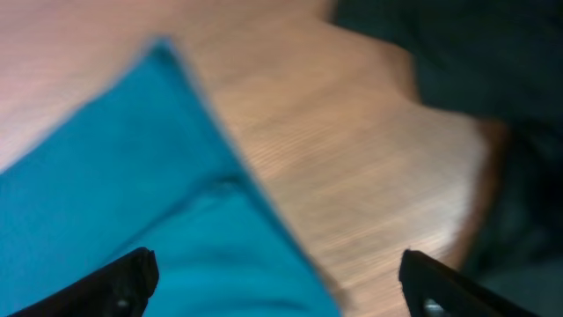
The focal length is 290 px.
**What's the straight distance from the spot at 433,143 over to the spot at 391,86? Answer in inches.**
About 2.5 inches apart.

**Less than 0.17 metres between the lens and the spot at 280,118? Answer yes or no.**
no

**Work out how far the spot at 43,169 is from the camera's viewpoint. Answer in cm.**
Roughly 30.5 centimetres.

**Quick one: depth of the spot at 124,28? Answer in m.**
0.297 metres or so.

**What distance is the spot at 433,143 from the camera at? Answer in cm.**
About 25.7 centimetres from the camera.

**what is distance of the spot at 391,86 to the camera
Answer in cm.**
Roughly 26.2 centimetres.

